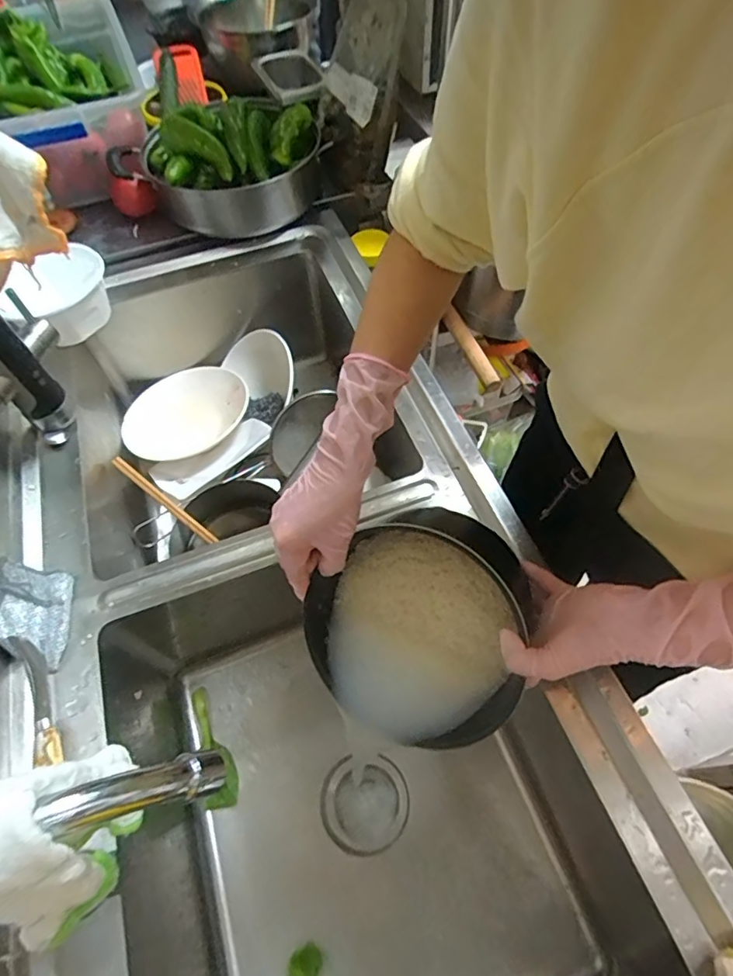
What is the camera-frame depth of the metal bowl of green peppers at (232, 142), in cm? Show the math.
Opposite edges: (169, 52), (170, 217)
Physical size across the view ≈ 27.6 cm
Size in the image = sqrt((170 - 169)^2 + (217 - 52)^2) = 165 px
Focal length ≈ 520 px
Depth = focal length * physical size / size in the image = 520 * 27.6 / 165 = 87.0 cm
